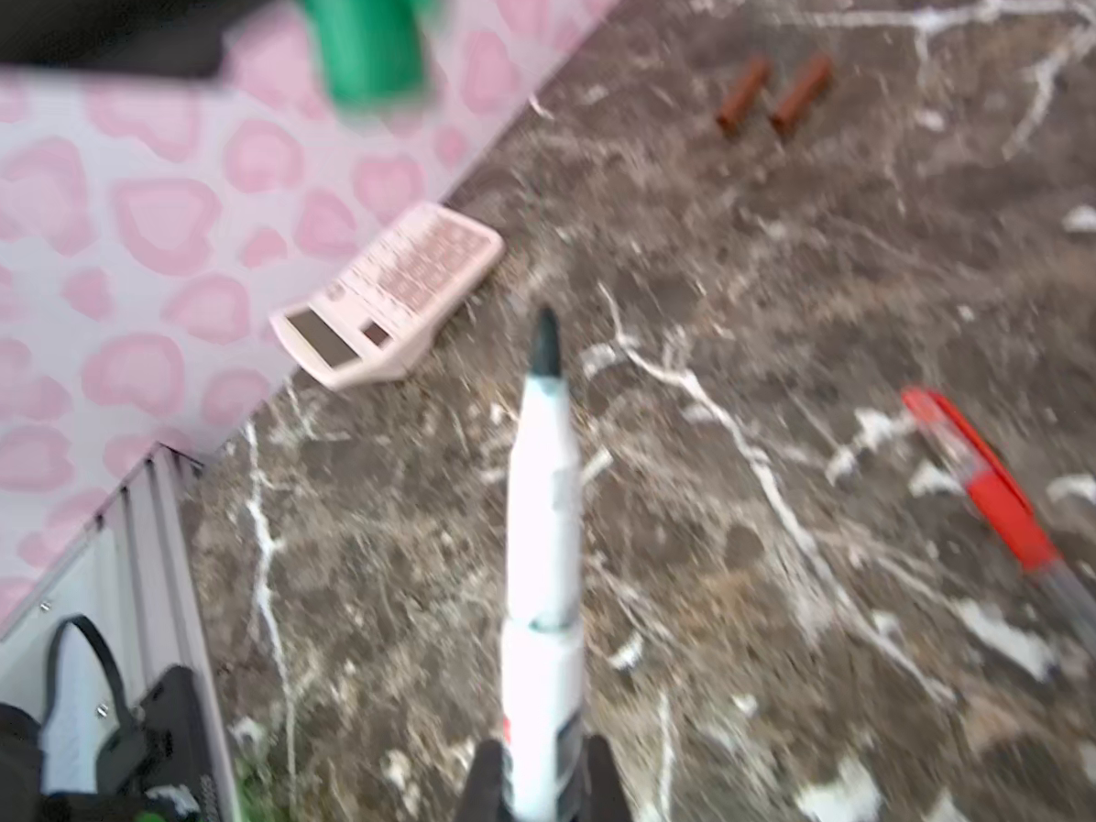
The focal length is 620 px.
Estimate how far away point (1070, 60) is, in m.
0.265
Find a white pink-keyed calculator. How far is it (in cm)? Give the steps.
Position in the image: (359, 332)
Edge pixels: (307, 370), (489, 229)
Span in the image = √((489 - 307)² + (370 - 229)²) = 230 px
Physical span ≈ 14.3 cm
Depth = focal length · physical span / span in the image = 620 · 14.3 / 230 = 38.5 cm
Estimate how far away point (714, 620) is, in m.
0.230
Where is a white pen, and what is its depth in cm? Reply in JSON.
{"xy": [536, 736], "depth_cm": 7.2}
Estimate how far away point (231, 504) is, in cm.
43.3
